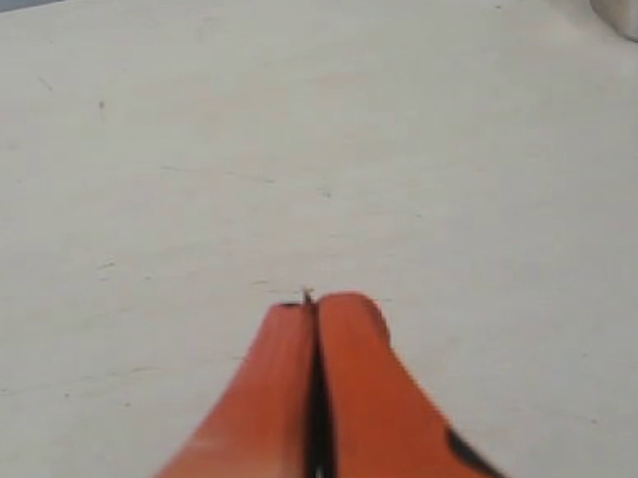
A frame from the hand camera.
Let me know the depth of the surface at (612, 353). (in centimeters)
33.1 centimeters
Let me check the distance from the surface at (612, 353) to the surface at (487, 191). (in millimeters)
110 millimeters
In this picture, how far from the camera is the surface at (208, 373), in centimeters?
35.1 centimeters
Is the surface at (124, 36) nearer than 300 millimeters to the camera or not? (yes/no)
no
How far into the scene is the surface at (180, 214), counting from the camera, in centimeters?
43.1 centimeters
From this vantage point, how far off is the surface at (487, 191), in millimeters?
412 millimeters
